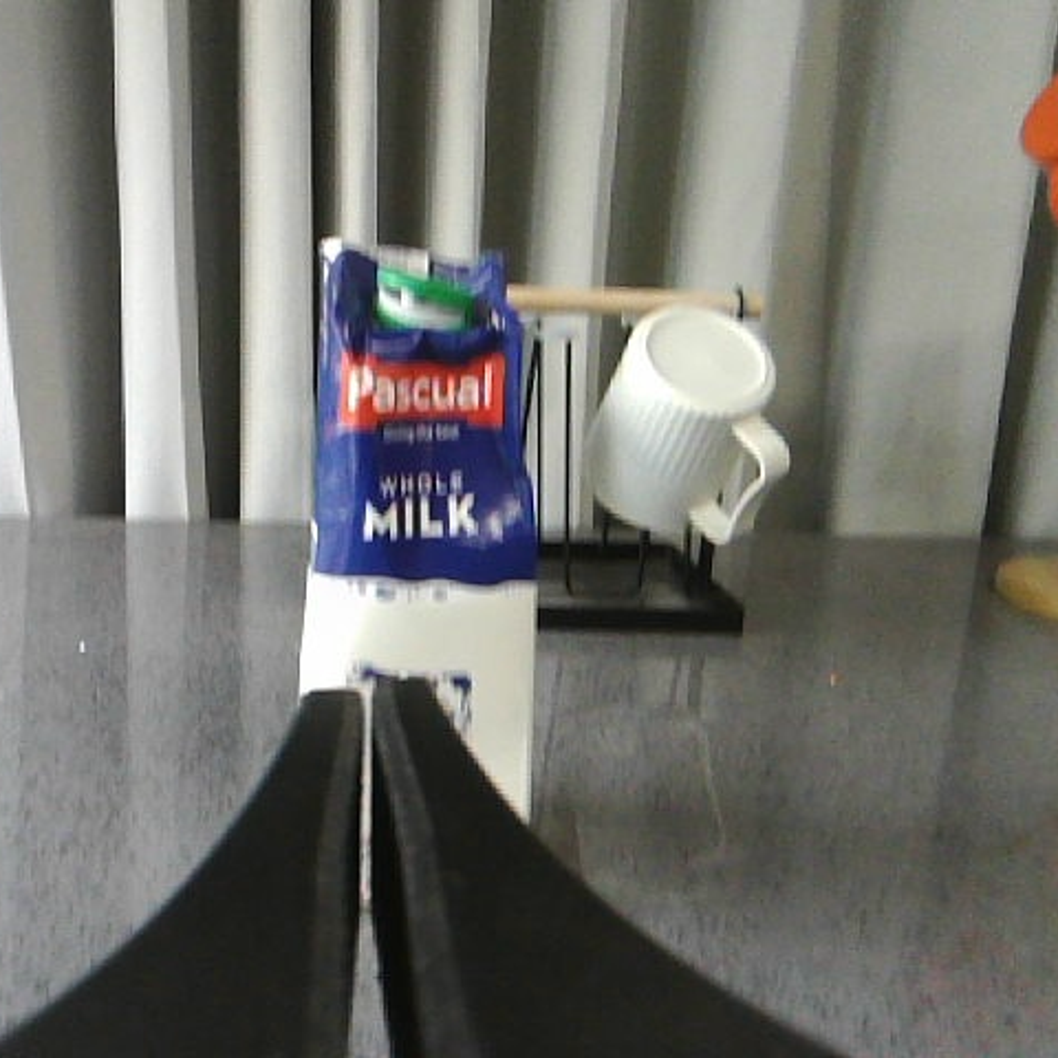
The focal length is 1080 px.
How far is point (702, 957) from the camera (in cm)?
32.9
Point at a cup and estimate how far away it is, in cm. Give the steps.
Location: (677, 430)
Opposite edges: (652, 531), (742, 327)
Size in the image = sqrt((742 - 652)^2 + (531 - 327)^2) = 223 px
Real size: about 11.8 cm
Distance = focal length * real size / size in the image = 1080 * 11.8 / 223 = 57.1 cm
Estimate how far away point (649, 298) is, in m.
0.61
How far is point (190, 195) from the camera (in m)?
0.73
